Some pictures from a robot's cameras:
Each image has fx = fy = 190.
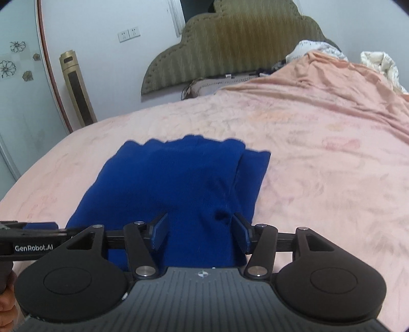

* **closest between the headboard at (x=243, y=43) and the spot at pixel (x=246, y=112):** spot at pixel (x=246, y=112)
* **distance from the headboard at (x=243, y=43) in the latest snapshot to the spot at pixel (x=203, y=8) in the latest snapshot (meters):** 0.466
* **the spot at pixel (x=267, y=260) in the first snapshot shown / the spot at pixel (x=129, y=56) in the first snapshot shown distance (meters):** 1.589
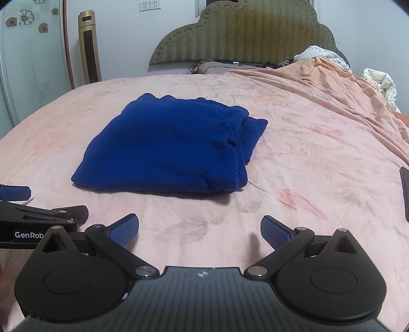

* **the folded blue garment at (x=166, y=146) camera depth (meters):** 0.224
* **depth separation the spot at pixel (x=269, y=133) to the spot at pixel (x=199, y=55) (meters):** 1.017
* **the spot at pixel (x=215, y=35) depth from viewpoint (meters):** 1.227
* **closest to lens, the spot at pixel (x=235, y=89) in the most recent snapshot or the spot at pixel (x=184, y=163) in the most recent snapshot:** spot at pixel (x=184, y=163) in the most recent snapshot
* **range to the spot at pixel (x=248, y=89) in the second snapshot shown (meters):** 0.522
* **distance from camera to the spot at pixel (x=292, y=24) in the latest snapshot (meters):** 1.189
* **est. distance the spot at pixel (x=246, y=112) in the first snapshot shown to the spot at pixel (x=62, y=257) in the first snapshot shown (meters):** 0.464
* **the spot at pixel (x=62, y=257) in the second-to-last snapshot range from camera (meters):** 0.051
